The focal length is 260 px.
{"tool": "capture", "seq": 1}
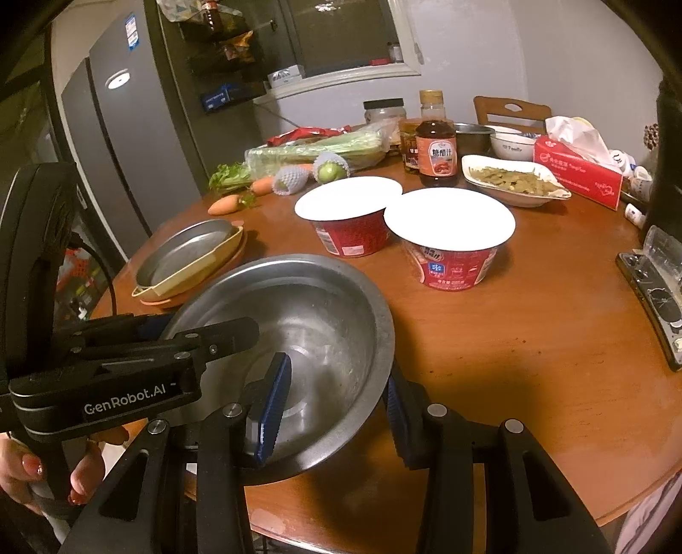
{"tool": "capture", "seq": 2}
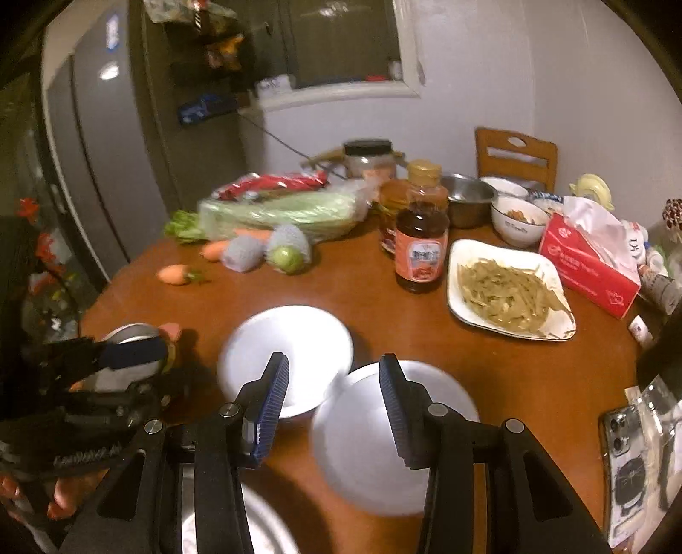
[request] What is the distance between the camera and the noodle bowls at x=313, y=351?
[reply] 0.211 m
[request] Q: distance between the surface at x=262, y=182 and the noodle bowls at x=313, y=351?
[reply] 0.354 m
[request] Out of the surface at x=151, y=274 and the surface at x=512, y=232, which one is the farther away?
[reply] the surface at x=151, y=274
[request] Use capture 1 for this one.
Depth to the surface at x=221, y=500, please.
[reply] 0.041 m
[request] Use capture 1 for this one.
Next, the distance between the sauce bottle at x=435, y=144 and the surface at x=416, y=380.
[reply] 0.316 m
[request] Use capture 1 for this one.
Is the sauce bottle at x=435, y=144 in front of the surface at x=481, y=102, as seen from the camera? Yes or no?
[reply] yes
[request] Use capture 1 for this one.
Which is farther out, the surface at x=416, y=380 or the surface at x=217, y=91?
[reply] the surface at x=217, y=91
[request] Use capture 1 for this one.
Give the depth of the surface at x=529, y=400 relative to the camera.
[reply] 0.119 m
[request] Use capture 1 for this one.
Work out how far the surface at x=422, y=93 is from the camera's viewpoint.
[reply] 0.276 m
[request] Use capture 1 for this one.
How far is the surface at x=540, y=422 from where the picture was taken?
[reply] 0.106 m
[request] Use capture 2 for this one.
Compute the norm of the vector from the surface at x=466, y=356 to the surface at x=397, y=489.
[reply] 0.158 m
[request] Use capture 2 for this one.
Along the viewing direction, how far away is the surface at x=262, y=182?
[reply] 0.437 m
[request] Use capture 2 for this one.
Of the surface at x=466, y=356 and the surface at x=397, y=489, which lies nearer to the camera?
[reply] the surface at x=397, y=489
